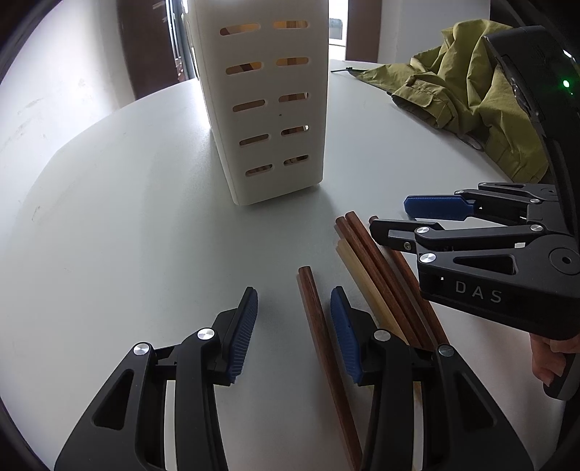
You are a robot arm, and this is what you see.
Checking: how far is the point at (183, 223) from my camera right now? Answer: 163 millimeters
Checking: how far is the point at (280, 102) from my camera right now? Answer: 112 millimeters
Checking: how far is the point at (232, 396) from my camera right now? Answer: 92 millimeters
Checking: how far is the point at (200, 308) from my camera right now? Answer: 122 millimeters
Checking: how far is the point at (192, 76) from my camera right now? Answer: 2049 millimeters
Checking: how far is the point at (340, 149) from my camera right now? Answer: 219 millimeters
